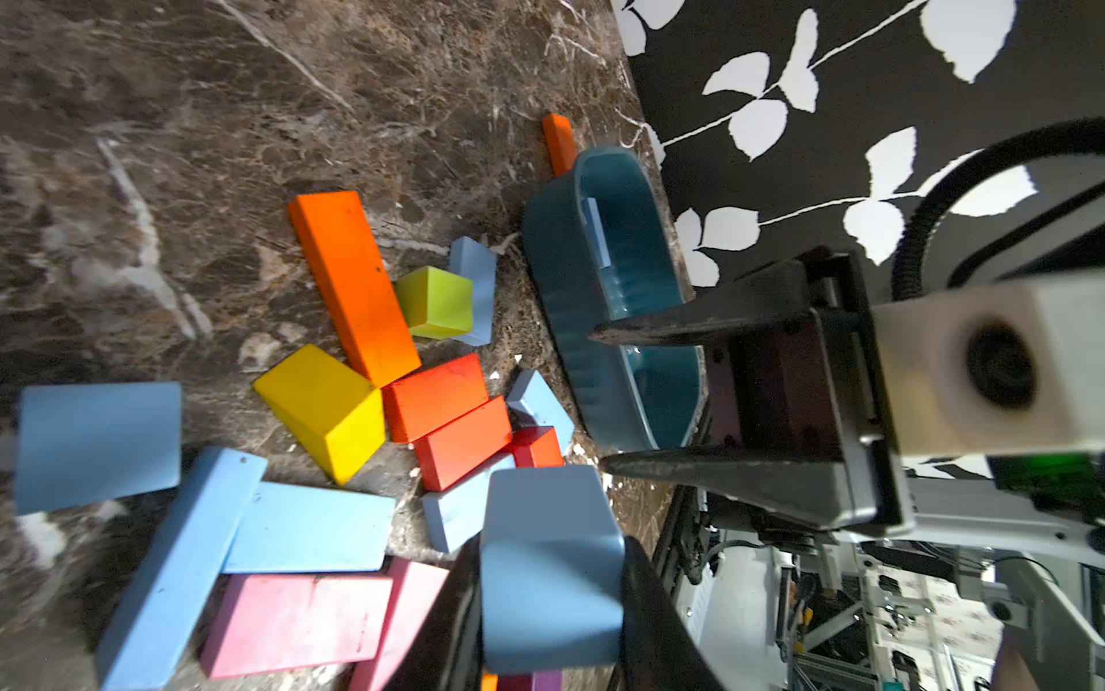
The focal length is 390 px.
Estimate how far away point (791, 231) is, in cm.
61.6
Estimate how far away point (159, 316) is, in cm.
13.9
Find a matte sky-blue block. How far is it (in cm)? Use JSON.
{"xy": [305, 528], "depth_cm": 15.1}
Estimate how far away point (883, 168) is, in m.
0.540
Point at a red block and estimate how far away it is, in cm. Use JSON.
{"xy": [462, 444], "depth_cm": 21.7}
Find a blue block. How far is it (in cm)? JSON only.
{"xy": [147, 634], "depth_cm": 10.7}
